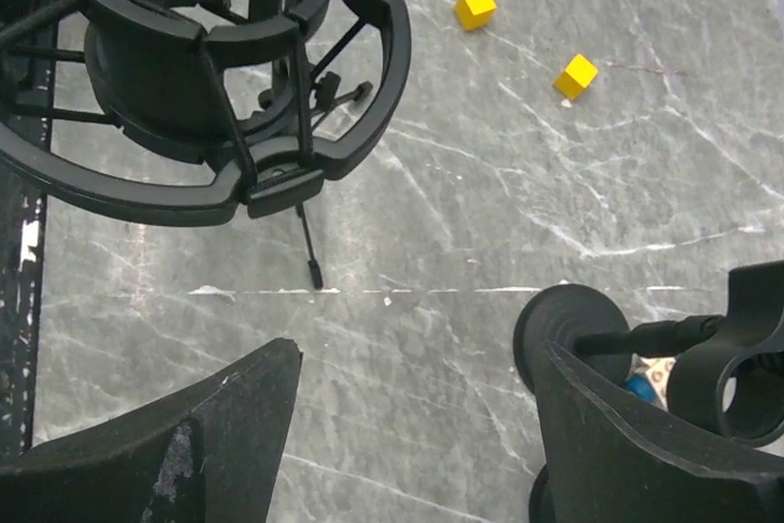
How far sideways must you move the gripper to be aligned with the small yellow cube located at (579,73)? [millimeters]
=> About 138 millimeters to the right.
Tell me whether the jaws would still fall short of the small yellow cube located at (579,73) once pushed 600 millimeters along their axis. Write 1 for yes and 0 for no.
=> 0
